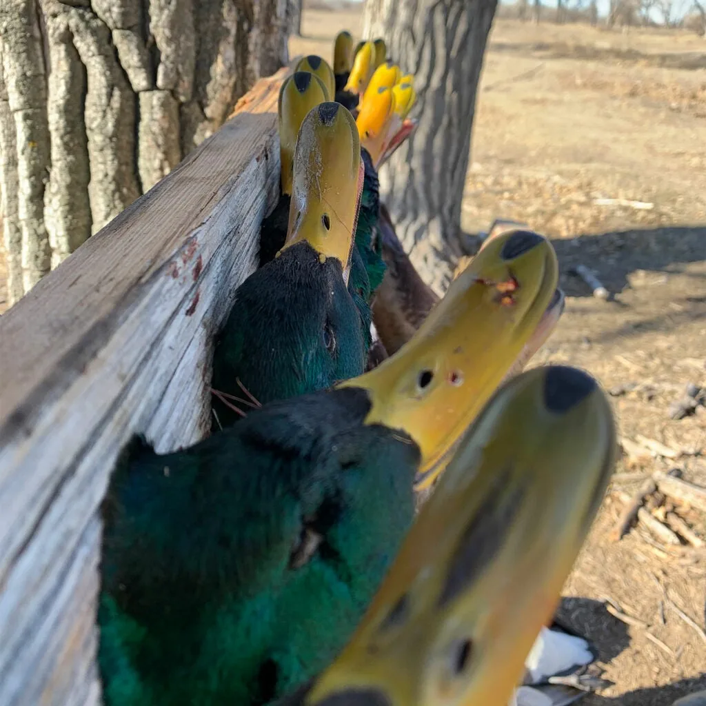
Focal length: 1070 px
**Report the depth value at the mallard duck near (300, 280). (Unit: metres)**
0.388 m.

